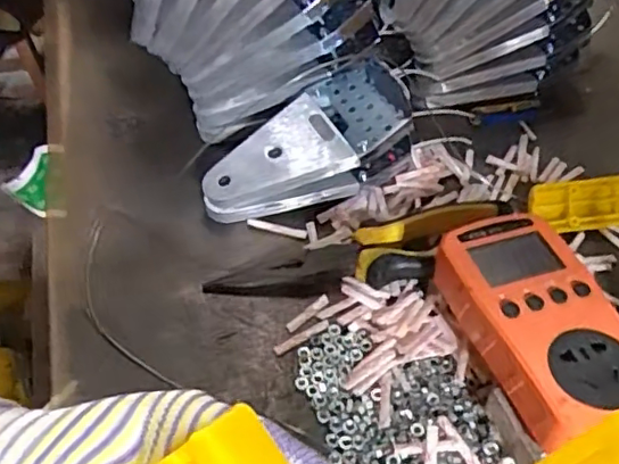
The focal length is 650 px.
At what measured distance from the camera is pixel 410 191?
434 millimetres

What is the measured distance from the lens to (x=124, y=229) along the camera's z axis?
41.0 centimetres

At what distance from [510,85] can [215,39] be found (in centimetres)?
23.1

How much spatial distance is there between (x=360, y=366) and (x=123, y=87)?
0.971 ft

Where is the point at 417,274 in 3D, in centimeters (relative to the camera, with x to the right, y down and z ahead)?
(6.5, 2.5, 38.6)

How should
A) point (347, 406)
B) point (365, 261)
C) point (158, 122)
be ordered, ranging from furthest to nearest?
point (158, 122), point (365, 261), point (347, 406)

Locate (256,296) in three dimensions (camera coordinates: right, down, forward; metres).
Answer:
(-0.031, 0.038, 0.385)

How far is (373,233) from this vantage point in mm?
394

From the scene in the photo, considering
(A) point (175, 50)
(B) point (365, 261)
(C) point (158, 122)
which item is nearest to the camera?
(B) point (365, 261)

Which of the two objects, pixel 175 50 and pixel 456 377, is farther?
pixel 175 50

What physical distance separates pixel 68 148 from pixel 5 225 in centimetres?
98.9

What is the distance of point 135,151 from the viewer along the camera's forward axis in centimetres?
46.3

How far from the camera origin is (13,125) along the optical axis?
5.046 ft

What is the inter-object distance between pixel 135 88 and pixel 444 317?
298mm

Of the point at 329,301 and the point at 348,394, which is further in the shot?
the point at 329,301

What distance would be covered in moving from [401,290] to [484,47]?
0.201 meters

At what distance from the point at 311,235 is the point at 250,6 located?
0.149 metres

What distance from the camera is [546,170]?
46.5 centimetres

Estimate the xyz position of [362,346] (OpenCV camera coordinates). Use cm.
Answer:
(3.0, 6.4, 36.1)

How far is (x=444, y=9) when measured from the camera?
433mm

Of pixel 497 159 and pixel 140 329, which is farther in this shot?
pixel 497 159

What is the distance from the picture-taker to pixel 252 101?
17.72 inches

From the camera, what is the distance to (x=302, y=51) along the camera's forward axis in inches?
17.02
